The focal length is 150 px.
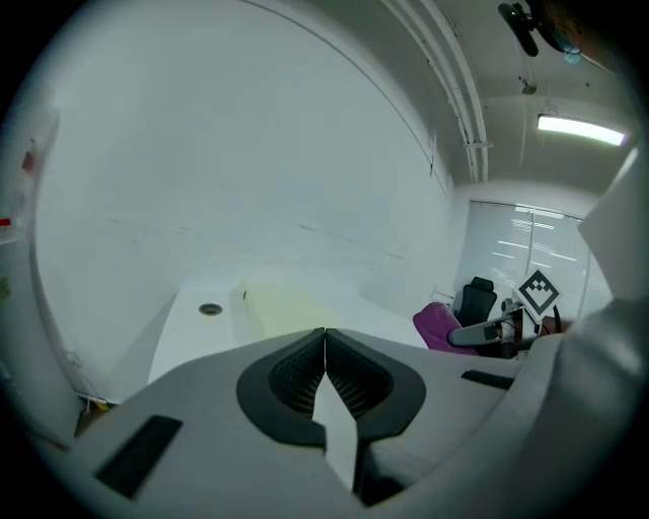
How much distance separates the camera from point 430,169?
137.8cm

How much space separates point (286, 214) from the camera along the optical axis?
1.888 feet

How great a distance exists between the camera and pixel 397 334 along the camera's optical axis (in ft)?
1.731

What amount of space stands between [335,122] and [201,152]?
0.608 m

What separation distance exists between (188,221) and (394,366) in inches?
23.12

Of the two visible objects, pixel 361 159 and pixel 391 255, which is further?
pixel 391 255

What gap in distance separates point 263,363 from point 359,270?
2.886ft

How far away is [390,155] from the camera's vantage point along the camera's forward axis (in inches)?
35.47

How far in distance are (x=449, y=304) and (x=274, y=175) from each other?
306.8 cm

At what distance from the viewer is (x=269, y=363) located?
0.211 ft

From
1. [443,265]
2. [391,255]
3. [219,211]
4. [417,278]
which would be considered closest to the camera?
[219,211]

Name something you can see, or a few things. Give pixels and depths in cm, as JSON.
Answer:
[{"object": "slab", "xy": [290, 303], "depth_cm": 49.0}]

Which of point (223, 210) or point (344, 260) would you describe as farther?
point (344, 260)

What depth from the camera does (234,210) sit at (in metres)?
0.461

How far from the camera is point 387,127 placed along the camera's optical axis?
32.99 inches

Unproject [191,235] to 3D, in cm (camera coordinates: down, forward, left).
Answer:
(-7.2, 39.2, 42.7)

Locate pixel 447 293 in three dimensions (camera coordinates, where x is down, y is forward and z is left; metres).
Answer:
(0.618, 2.228, -2.125)

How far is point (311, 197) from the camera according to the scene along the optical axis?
0.625m
